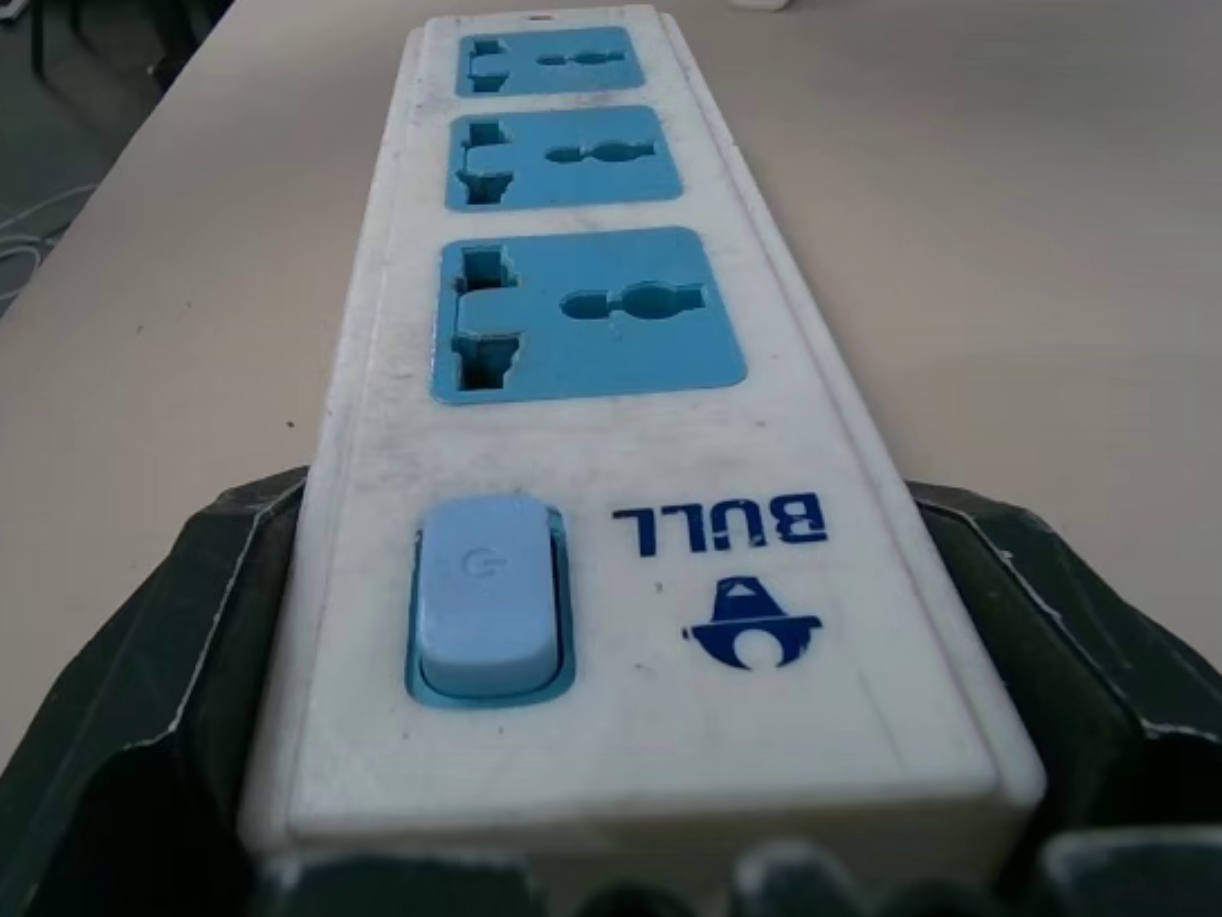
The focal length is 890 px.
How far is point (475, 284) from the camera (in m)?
0.113
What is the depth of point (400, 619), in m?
0.070
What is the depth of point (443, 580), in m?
0.068
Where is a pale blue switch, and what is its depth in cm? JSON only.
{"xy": [484, 623], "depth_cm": 6.6}
